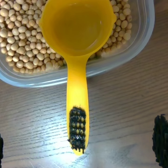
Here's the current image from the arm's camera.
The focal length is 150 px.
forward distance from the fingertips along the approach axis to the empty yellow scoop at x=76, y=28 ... 3 in
